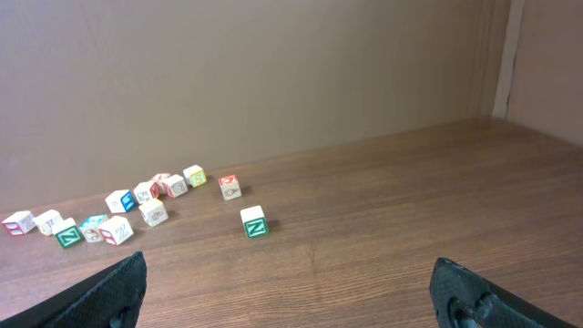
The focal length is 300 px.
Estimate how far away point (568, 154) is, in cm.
46.7
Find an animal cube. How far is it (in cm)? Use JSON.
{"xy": [251, 214], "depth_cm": 40.7}
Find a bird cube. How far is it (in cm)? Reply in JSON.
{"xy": [116, 230], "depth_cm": 43.5}
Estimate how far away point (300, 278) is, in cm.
33.1
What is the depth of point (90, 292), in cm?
6.9
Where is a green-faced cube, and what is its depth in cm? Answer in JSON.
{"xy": [66, 230], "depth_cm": 45.5}
